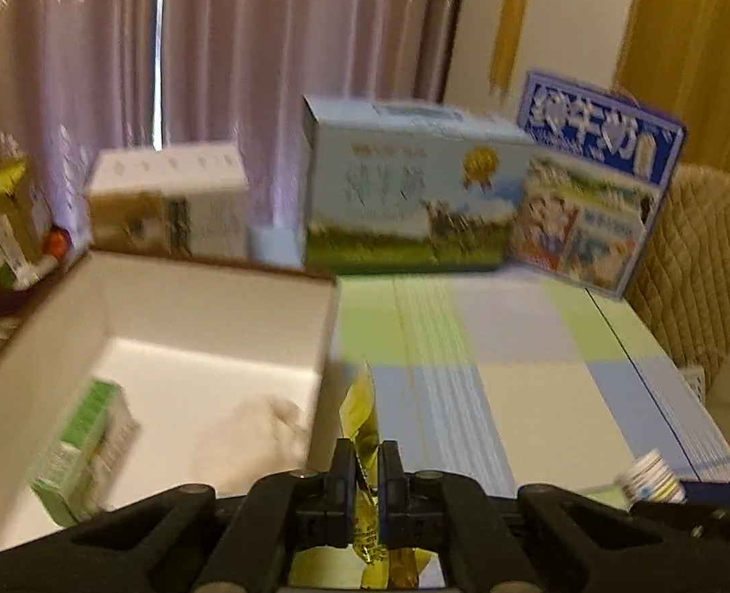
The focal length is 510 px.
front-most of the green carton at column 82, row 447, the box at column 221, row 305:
The green carton.
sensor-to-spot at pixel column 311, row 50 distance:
130 cm.
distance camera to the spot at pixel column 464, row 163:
56 cm.
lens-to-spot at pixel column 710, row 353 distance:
89 cm.
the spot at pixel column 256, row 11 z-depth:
119 cm.
